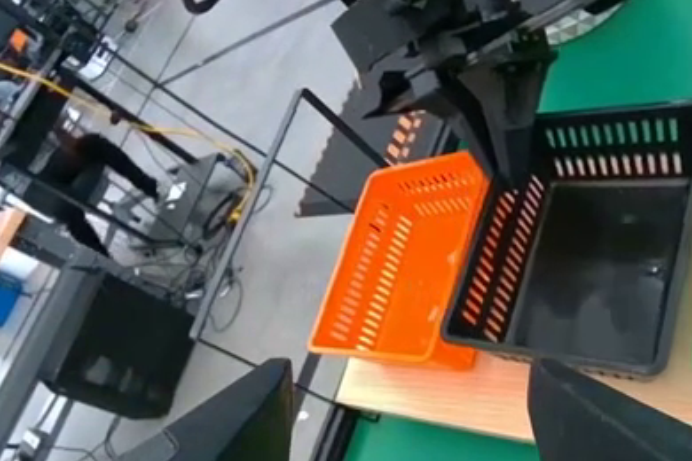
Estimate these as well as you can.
The black basket at (574, 275) remains still. In the picture, must the orange basket at (423, 197) travel down or up to get to it?
Down

Which horizontal direction in the frame leads the black basket at (574, 275) to the orange basket at (423, 197)?
Left

Suppose the gripper extends 42 centimeters forward. Do the fingertips end up short of the point level with the black basket at (574, 275)? Return a boolean.
False

